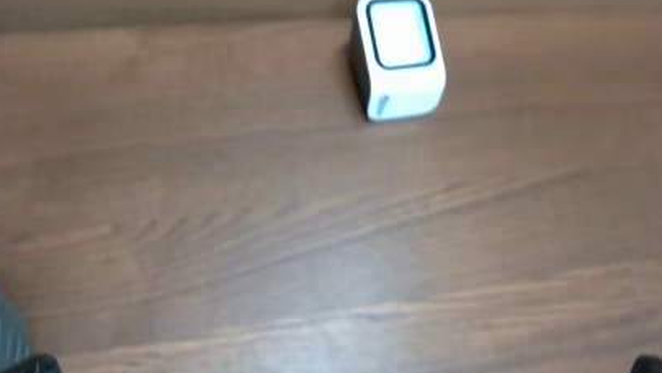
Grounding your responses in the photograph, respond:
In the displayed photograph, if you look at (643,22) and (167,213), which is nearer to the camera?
(167,213)

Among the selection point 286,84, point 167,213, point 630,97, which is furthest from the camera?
point 630,97

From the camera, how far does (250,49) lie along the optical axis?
2.134 ft

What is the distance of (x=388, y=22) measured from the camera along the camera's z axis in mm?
590

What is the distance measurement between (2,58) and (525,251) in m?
0.62

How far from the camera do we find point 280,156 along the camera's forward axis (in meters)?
0.59

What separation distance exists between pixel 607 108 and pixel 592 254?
0.22 meters

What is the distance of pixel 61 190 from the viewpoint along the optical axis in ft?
1.75

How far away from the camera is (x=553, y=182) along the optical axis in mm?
622

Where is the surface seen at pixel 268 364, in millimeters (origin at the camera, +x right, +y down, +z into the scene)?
(-57, 162, 483)

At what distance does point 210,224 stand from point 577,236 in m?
0.40

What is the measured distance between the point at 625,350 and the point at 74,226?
568 millimetres

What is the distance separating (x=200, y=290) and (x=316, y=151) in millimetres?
197

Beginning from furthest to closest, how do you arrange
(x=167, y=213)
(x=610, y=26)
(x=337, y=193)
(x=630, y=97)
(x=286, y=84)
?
(x=610, y=26), (x=630, y=97), (x=286, y=84), (x=337, y=193), (x=167, y=213)

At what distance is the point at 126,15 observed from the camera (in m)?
0.64

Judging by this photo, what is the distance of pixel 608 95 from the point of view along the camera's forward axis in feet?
2.29

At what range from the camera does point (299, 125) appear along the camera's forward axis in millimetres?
609

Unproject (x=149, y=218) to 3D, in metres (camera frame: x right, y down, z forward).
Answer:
(-0.182, 0.032, 0.532)

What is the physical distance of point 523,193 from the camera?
60.8 centimetres

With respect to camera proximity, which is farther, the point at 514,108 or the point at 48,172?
the point at 514,108

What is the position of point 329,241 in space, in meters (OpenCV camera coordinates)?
(-0.002, 0.056, 0.548)

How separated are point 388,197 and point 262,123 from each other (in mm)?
164

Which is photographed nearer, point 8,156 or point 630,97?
point 8,156
